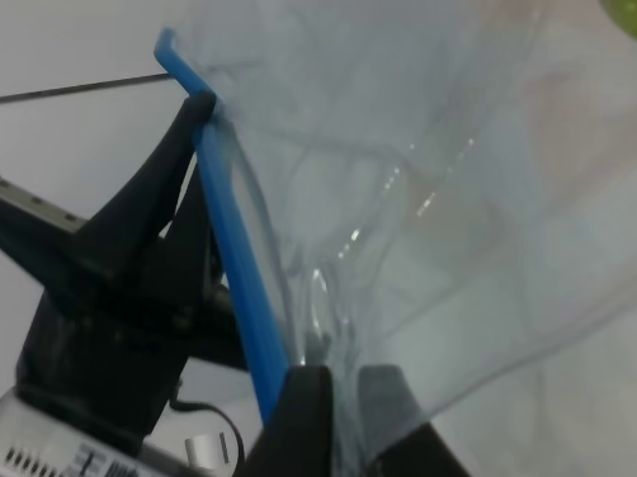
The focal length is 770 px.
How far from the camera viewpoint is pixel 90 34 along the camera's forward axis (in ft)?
2.082

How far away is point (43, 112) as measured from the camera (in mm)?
687

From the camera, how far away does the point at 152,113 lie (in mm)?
709

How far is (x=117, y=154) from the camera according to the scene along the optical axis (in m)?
0.710

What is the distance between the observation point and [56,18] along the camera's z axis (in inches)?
24.40

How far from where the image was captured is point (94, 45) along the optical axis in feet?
2.110

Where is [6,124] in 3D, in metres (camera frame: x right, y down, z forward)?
(-0.272, -0.099, 0.681)

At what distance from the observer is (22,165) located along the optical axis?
68.9cm

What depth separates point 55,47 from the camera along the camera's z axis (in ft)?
2.108

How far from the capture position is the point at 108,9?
24.22 inches
